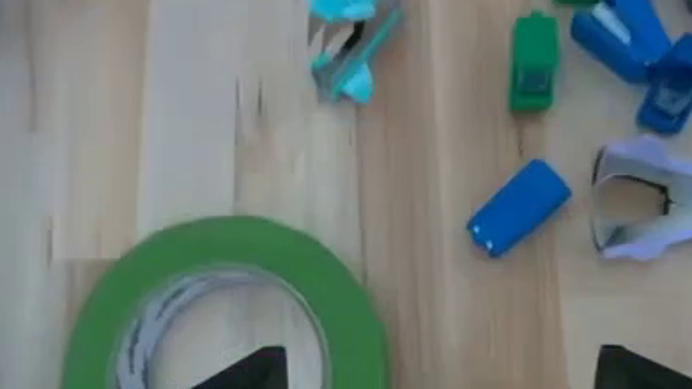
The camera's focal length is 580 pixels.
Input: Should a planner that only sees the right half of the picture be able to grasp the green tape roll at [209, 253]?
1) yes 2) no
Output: 2
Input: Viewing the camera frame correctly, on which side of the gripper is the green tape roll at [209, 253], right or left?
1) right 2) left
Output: 2
